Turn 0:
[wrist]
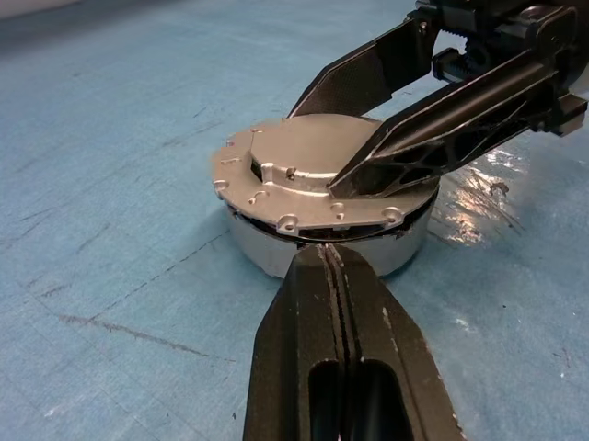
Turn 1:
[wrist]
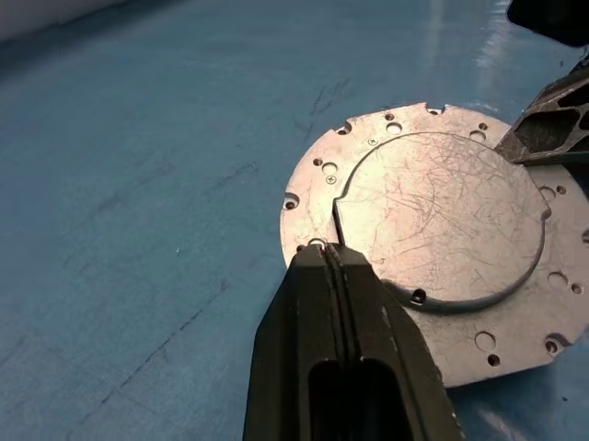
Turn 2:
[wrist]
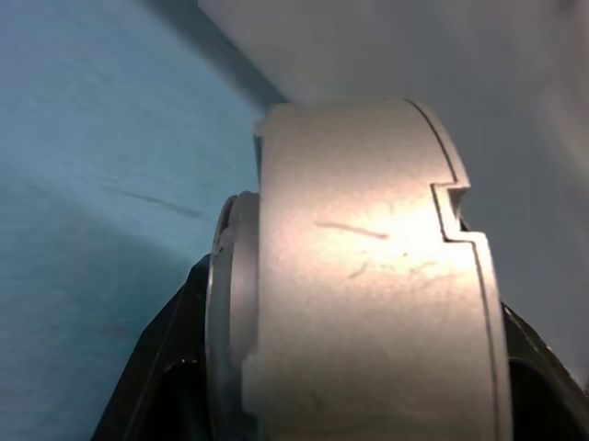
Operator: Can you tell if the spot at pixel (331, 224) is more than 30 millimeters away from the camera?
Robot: Yep
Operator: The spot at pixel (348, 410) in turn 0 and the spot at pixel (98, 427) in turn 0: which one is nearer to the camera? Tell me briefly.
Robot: The spot at pixel (348, 410) in turn 0 sits closer.
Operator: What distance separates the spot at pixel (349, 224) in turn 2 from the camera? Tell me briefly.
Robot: 60 millimeters.
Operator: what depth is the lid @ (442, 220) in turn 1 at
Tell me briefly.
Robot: I'd estimate 104 millimeters.
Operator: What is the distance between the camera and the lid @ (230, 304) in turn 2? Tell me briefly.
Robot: Close to 66 millimeters.
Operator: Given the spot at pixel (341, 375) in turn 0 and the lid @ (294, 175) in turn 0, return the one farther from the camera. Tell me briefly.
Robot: Farther: the lid @ (294, 175) in turn 0
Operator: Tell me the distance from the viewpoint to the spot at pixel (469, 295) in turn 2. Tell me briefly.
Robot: It's 60 millimeters away.
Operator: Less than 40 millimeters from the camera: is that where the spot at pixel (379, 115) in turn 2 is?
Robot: Nope
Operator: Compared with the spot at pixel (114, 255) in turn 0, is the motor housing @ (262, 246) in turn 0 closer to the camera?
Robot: Yep
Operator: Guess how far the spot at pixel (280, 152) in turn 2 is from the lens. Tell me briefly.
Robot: About 69 millimeters.
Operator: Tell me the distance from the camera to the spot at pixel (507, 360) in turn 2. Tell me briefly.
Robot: Looks like 60 millimeters.
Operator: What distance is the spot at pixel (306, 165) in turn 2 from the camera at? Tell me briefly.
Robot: About 66 millimeters.
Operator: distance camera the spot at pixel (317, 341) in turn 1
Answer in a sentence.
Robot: The spot at pixel (317, 341) in turn 1 sits about 61 millimeters away.
